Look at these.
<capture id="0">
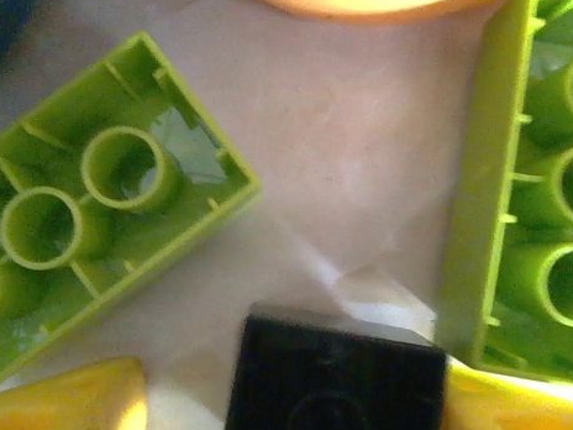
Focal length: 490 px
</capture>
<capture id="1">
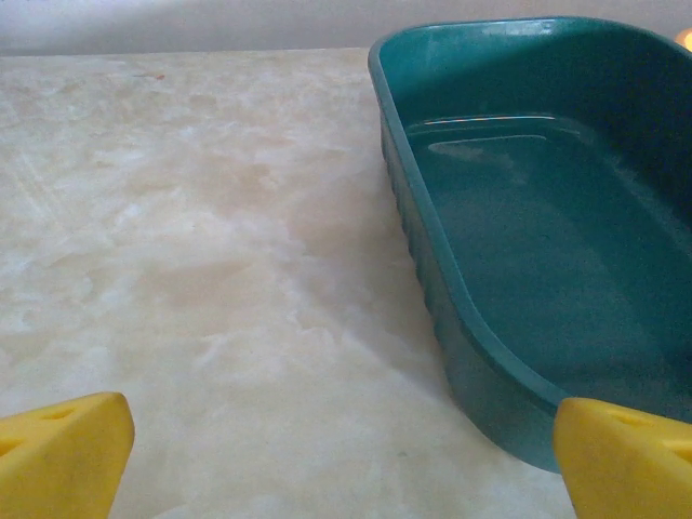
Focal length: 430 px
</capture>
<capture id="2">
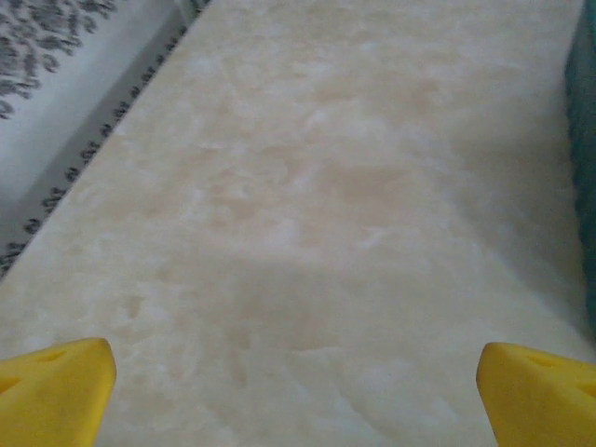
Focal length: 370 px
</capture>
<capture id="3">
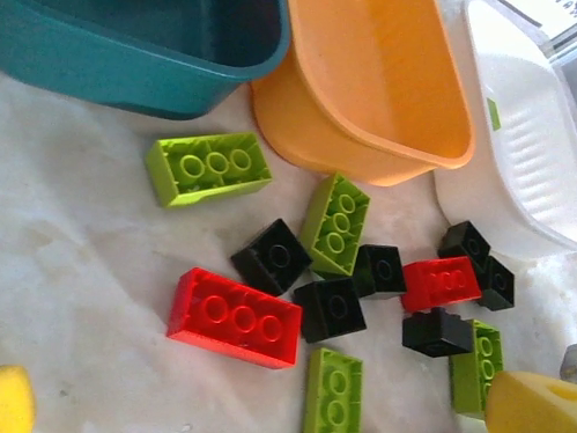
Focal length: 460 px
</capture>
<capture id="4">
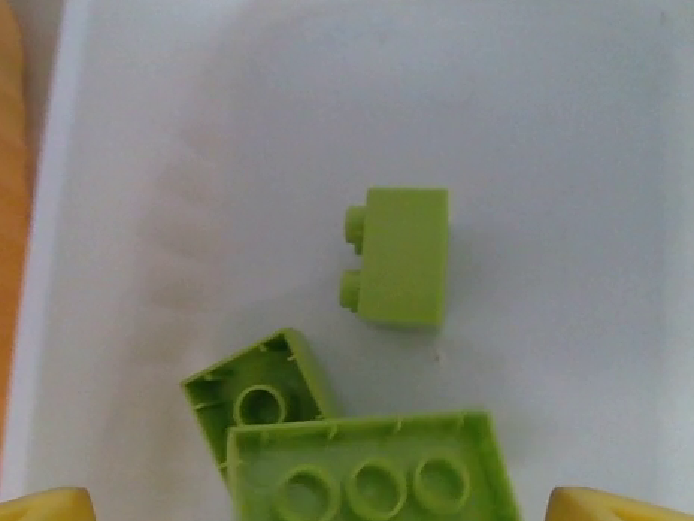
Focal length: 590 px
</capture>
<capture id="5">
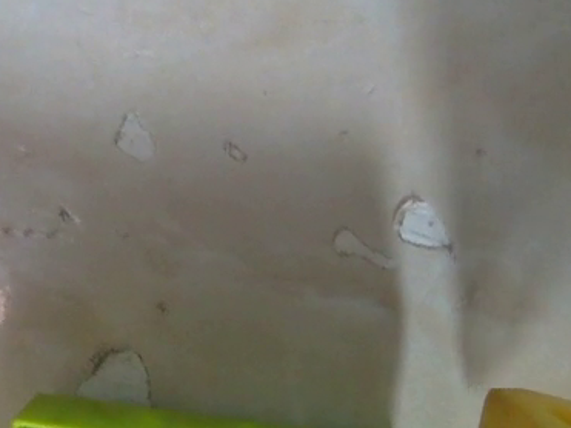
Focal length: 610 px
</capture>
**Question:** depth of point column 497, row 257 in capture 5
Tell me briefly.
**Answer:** Estimated at 9.7 cm.

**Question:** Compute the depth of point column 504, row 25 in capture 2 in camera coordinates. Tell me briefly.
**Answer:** The depth is 26.3 cm.

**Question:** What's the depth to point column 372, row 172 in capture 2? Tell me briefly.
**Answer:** Around 21.6 cm.

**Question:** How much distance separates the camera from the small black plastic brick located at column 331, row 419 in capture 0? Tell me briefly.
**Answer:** About 7.2 cm.

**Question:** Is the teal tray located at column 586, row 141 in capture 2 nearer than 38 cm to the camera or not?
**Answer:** yes

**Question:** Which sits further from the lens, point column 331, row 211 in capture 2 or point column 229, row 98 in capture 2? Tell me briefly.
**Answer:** That would be point column 229, row 98 in capture 2.

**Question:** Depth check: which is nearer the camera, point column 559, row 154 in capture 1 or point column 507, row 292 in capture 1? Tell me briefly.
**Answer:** point column 507, row 292 in capture 1

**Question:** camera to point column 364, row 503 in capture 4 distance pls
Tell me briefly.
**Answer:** 11.5 cm or so.

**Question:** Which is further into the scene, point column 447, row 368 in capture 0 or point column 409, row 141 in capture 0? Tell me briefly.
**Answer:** Point column 409, row 141 in capture 0 sits farther back.

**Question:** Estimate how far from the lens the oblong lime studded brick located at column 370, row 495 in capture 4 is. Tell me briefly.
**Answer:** That's 11.7 cm.

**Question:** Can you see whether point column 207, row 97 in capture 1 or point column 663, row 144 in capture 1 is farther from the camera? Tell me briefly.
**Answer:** It's point column 207, row 97 in capture 1.

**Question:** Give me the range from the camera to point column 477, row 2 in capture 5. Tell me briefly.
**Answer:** Somewhere near 9.1 cm.

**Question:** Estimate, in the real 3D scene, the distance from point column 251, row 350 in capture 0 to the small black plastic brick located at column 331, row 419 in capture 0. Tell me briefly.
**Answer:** It's about 1.6 cm.

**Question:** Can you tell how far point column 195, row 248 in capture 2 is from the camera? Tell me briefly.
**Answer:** Point column 195, row 248 in capture 2 sits about 21.5 cm away.

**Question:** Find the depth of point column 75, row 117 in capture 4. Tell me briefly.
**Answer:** Close to 11.9 cm.

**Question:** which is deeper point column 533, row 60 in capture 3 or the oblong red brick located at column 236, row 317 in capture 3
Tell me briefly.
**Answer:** Point column 533, row 60 in capture 3.

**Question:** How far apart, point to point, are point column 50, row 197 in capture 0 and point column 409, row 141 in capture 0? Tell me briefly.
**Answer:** About 6.8 cm, straight-line.

